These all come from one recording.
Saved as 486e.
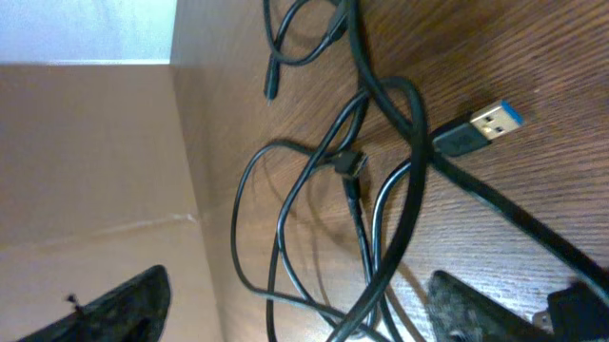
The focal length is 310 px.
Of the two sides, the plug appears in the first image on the right.
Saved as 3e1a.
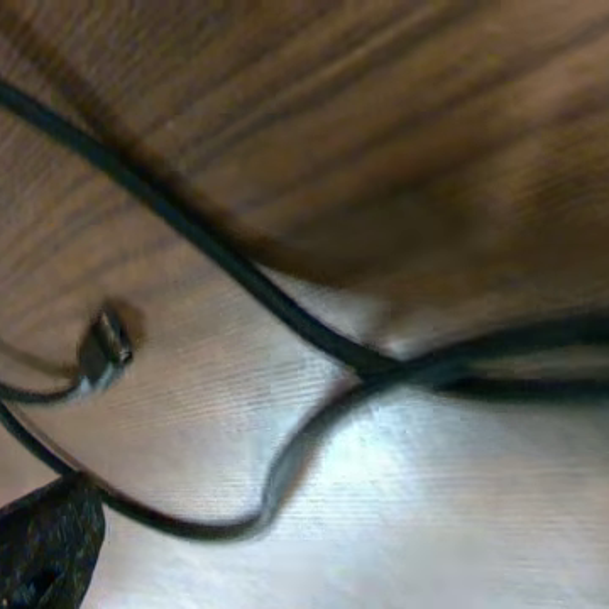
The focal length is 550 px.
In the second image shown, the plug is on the left.
